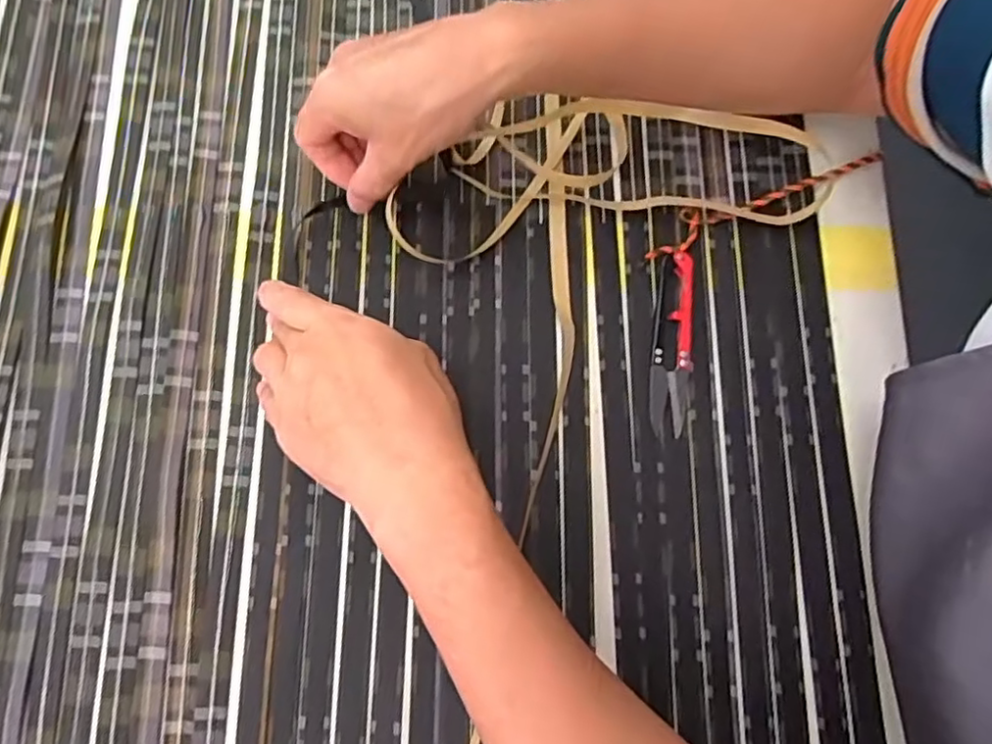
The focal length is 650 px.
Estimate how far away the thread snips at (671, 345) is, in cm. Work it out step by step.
Endpoints: (677, 249), (669, 438)
True size ~ 10.9 cm
Size in pixels = sqrt((677 - 669)**2 + (438 - 249)**2) = 189 px
Distance from the camera = focal length * true size / size in pixels = 650 * 10.9 / 189 = 37.5 cm
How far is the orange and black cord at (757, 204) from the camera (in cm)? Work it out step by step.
Endpoints: (647, 260), (879, 151)
True size ~ 15.6 cm
Size in pixels = sqrt((879 - 647)**2 + (260 - 151)**2) = 256 px
Distance from the camera = focal length * true size / size in pixels = 650 * 15.6 / 256 = 39.6 cm
